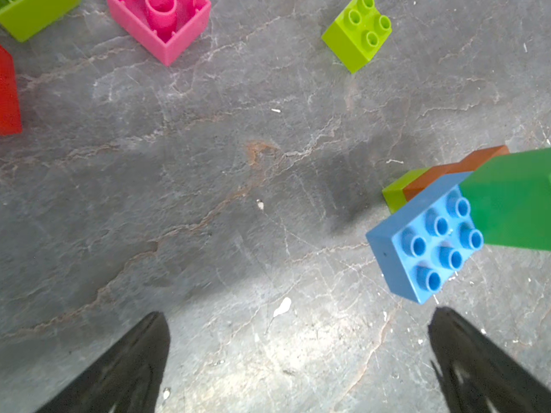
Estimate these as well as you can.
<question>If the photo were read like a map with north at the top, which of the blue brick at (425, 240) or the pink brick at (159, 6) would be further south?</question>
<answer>The blue brick</answer>
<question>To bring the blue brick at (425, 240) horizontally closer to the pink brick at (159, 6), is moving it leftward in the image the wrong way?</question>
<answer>No</answer>
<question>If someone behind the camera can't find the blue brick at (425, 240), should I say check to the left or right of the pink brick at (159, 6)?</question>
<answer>Right</answer>
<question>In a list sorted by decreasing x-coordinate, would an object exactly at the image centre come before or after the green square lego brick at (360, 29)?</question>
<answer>After</answer>
